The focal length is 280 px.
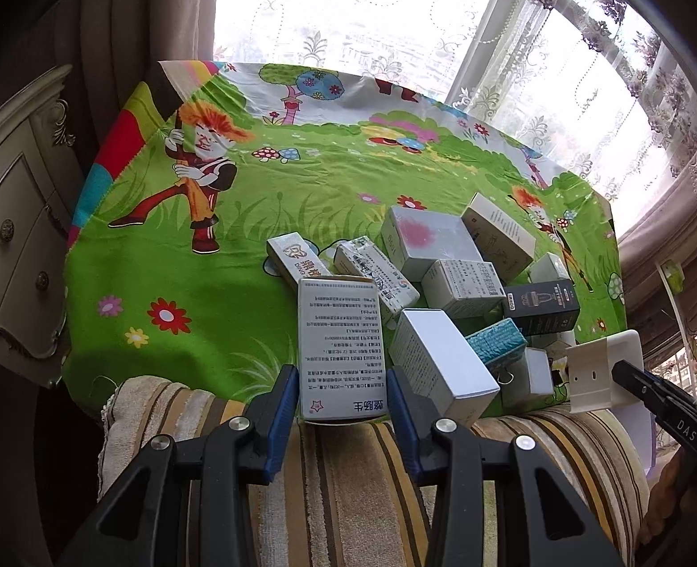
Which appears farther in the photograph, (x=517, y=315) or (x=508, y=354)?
(x=517, y=315)

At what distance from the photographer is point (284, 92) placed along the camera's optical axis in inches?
17.07

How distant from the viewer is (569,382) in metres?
0.24

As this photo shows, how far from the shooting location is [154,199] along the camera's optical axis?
21.7 cm

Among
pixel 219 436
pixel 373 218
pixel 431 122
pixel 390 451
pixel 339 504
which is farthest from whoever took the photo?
pixel 431 122

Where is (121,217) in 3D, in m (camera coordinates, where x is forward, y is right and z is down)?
(0.186, -0.210, -0.066)

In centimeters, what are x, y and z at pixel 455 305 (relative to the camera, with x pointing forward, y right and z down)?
(22.0, 9.1, 1.7)

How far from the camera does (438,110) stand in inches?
20.65

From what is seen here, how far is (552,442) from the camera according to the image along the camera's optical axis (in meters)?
0.14

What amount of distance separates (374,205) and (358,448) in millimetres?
259

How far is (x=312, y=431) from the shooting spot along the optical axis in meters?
0.13

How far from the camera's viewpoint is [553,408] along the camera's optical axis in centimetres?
20.3

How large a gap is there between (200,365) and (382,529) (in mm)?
153

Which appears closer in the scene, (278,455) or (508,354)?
(278,455)

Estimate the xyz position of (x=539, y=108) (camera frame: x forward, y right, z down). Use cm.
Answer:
(50.1, 52.5, -48.9)

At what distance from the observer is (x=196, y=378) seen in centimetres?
15.8

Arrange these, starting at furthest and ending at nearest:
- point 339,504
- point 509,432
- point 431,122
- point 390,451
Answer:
point 431,122 > point 509,432 > point 390,451 > point 339,504

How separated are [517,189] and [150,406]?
0.65 meters

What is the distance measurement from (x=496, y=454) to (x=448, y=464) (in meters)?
0.02

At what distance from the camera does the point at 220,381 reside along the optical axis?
6.55 inches

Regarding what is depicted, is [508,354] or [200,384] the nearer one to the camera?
[200,384]

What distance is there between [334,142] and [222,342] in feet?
1.10
